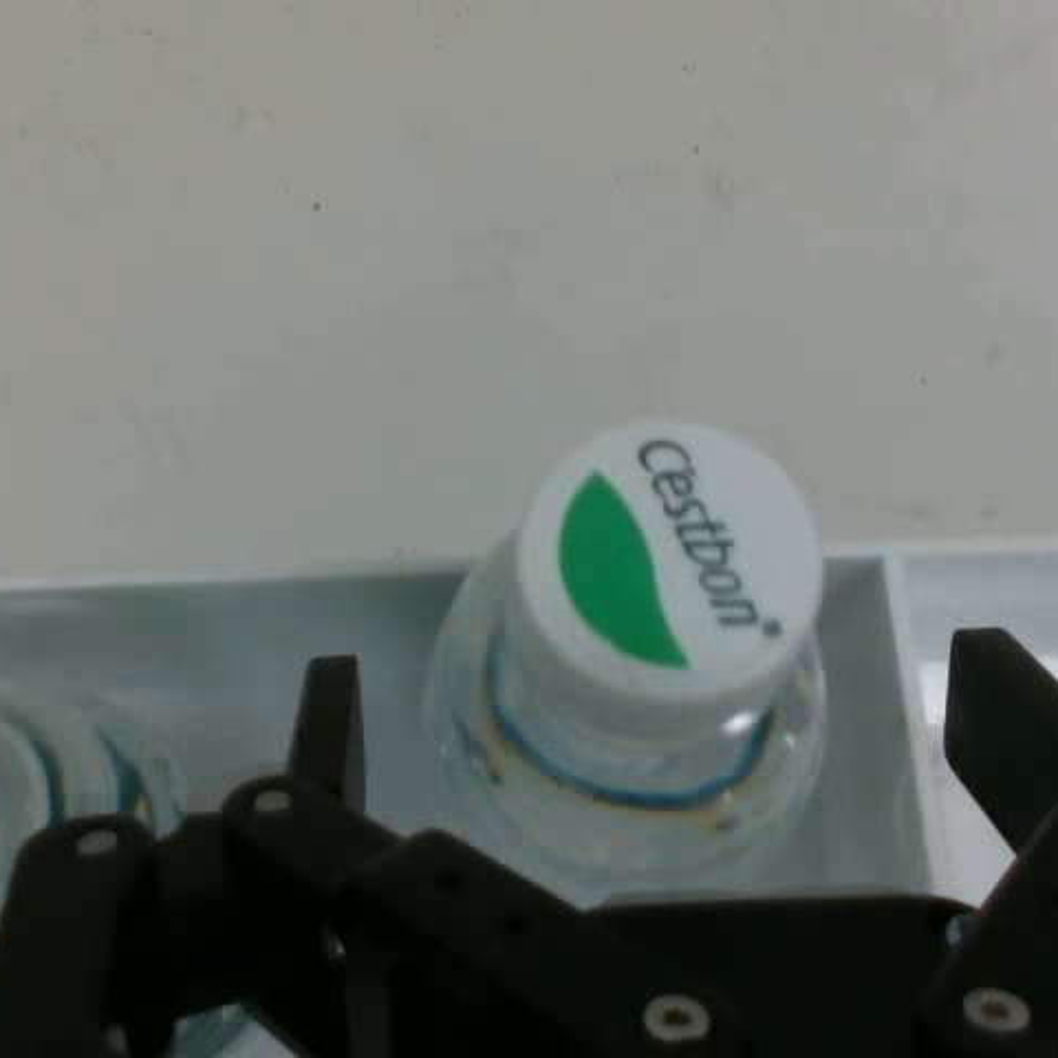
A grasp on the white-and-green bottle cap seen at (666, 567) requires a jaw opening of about 3 centimeters.
